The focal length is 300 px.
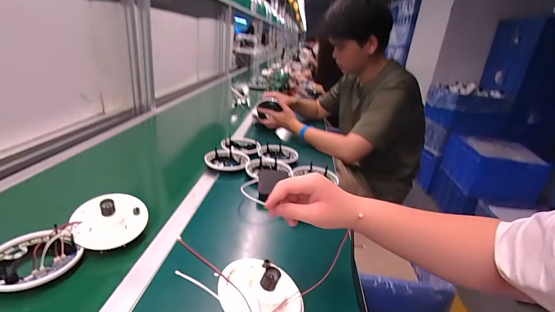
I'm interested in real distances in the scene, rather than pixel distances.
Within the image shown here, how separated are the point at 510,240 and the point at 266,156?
0.68 metres

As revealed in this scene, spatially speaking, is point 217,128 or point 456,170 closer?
point 217,128

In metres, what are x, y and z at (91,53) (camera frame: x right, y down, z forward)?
(-0.715, -0.396, 1.152)

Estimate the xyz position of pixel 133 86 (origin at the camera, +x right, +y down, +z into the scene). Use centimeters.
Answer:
(-64.4, -31.2, 133.9)

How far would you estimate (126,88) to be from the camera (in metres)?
1.31

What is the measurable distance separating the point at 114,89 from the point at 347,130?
1.03 m

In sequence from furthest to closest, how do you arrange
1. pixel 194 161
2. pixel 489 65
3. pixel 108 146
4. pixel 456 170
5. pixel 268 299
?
pixel 489 65, pixel 456 170, pixel 194 161, pixel 108 146, pixel 268 299

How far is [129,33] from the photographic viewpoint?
1.25m

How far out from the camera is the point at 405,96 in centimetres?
104.0

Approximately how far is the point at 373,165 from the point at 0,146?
4.934 ft

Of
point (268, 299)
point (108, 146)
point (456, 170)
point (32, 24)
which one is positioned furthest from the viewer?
point (456, 170)

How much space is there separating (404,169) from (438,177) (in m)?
1.17

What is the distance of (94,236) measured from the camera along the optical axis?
1.708 ft

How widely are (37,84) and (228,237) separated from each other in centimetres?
108.8

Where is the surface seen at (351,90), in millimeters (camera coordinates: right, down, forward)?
(315, -282, 1279)

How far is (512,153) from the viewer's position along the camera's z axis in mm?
2023

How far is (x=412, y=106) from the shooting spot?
1.06 metres

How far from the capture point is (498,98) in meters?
2.04

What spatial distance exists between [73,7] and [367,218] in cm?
117.7

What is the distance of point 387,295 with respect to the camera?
0.74m

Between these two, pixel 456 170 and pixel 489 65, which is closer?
pixel 456 170

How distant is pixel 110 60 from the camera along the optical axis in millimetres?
1214

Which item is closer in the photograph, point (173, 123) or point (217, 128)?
point (173, 123)
